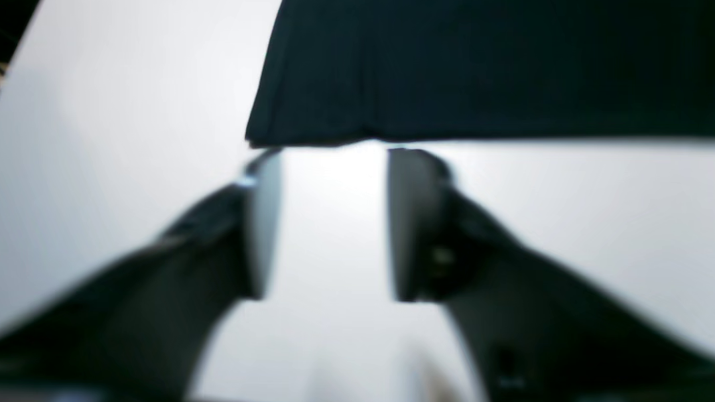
<question>What's the camera's distance to the surface at (647,255)? Measure in mm. A rough figure will do. Tell me briefly.</question>
<answer>Somewhere near 162 mm.</answer>
<question>the depth at the surface at (363,62)? Measure in mm. A rough figure will do. Answer in a sentence.</question>
<answer>It's 226 mm away.</answer>
<question>The surface at (326,331) is how far from the camera? Measure in mm. A rough figure will do. Tell me briefly.</question>
<answer>Around 176 mm.</answer>
<question>Estimate the real-world distance between the surface at (363,62) and the surface at (326,331). Measure in mm. A rough figure will do. Answer in a sentence.</question>
<answer>I get 160 mm.</answer>
<question>How far back from the lens is the surface at (48,158)? Measure in mm. A rough figure will do. Tell me briefly.</question>
<answer>Roughly 253 mm from the viewpoint.</answer>
